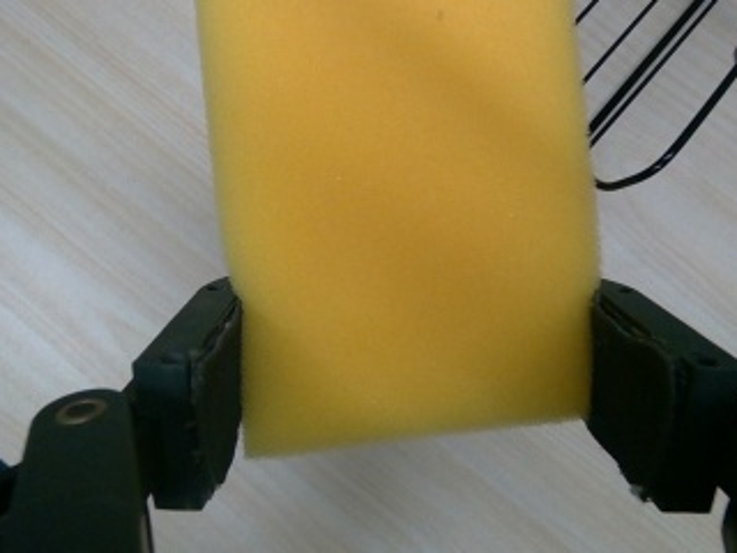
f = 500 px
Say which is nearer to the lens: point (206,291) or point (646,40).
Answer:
point (206,291)
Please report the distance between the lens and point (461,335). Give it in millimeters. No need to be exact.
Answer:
89
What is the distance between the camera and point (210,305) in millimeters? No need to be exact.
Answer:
86
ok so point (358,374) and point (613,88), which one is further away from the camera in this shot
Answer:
point (613,88)
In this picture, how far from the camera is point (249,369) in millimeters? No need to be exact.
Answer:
90
